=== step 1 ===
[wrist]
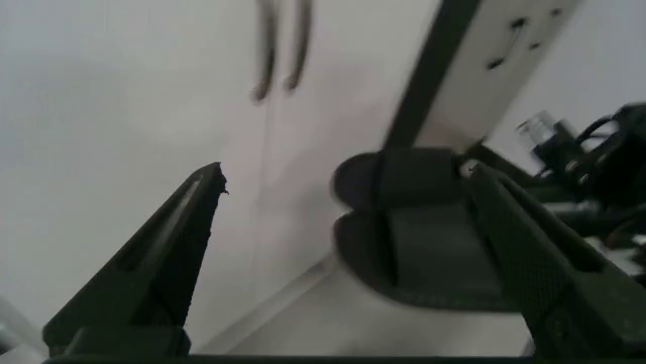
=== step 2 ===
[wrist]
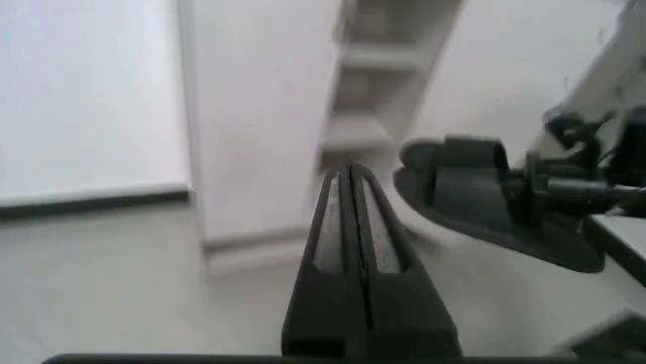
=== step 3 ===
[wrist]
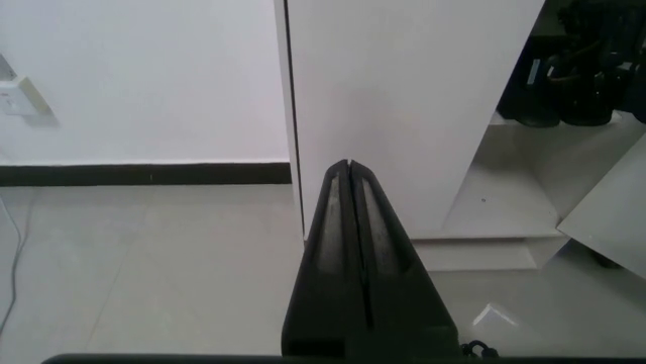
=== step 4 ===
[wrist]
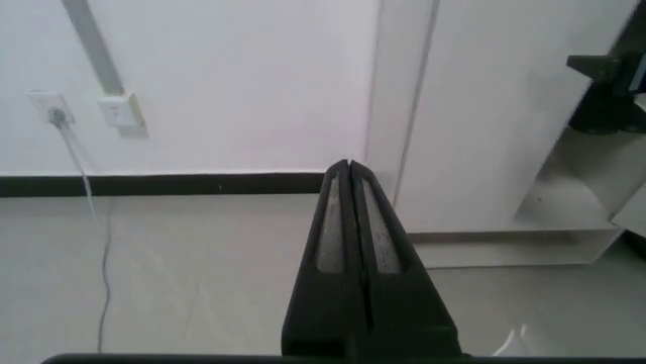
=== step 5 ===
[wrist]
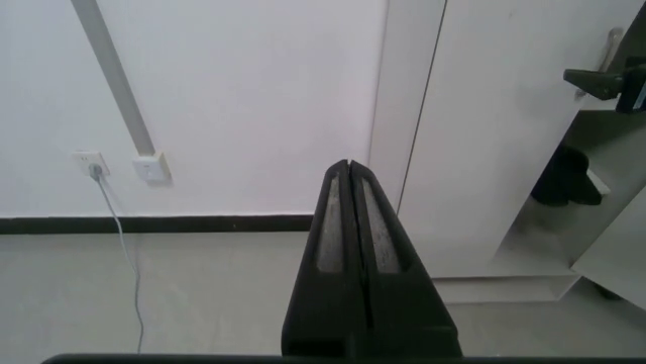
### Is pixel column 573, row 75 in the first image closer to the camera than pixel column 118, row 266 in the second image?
no

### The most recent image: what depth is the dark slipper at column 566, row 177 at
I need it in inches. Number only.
21.4

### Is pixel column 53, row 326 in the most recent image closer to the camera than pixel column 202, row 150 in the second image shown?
no

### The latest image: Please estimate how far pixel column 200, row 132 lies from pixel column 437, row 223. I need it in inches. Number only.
18.0

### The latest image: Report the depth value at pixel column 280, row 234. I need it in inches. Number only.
31.2

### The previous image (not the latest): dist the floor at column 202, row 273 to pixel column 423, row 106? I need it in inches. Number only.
18.1

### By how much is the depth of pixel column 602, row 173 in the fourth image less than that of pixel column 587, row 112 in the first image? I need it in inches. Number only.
13.3

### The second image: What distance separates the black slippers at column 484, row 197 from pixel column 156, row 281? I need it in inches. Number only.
25.1

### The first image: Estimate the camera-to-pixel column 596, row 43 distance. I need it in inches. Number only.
32.3

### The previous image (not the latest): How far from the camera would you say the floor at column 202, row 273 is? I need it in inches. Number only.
22.9

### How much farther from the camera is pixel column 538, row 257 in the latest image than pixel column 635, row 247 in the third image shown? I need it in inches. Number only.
10.1

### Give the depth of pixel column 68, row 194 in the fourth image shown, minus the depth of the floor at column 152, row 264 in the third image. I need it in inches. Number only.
5.0

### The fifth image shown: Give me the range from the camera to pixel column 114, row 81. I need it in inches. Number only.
21.4

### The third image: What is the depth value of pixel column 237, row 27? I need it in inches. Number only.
17.6

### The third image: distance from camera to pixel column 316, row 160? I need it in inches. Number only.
13.5

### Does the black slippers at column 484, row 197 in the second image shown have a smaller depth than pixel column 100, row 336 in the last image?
yes

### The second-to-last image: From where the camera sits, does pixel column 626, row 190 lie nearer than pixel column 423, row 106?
no

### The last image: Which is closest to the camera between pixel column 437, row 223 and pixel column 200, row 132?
pixel column 437, row 223

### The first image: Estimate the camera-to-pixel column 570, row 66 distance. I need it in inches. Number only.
34.6

